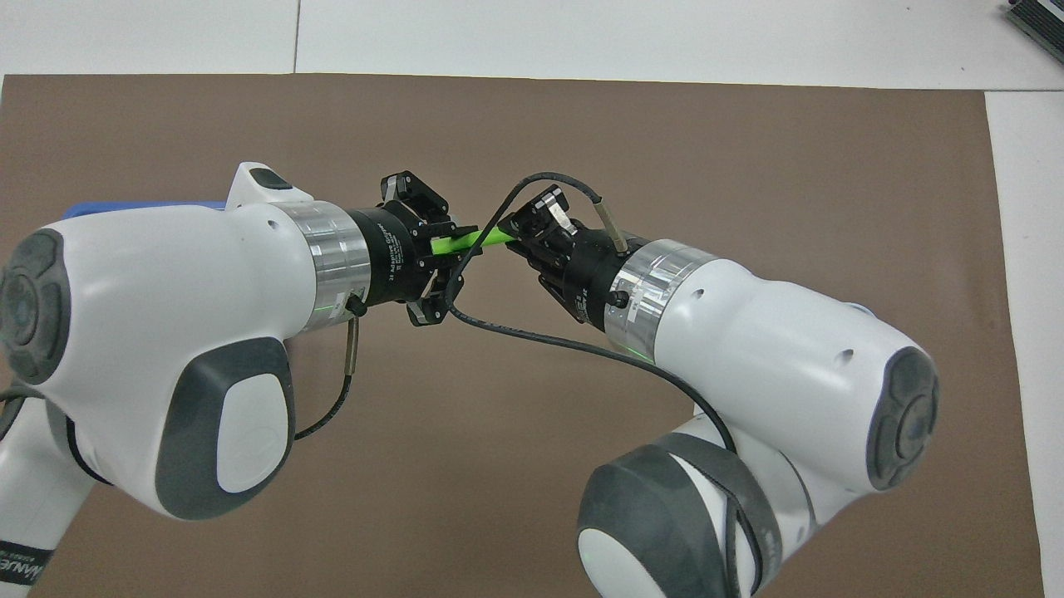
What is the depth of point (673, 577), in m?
0.282
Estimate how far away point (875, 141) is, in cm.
92.9
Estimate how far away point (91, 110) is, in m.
0.927
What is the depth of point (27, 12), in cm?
94.4
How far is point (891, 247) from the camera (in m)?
0.898
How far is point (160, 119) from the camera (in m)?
0.923
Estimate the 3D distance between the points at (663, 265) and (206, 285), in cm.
25.9
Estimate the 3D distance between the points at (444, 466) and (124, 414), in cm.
59.9
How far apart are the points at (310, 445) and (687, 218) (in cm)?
67.4
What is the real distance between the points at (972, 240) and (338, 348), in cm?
100.3
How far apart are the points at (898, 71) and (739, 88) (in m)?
0.266
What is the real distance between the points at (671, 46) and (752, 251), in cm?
36.7
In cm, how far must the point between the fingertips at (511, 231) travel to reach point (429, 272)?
9.6
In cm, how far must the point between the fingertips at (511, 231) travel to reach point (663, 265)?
21.3
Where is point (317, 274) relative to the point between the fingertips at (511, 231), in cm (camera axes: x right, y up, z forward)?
-11.3, -4.9, -18.9
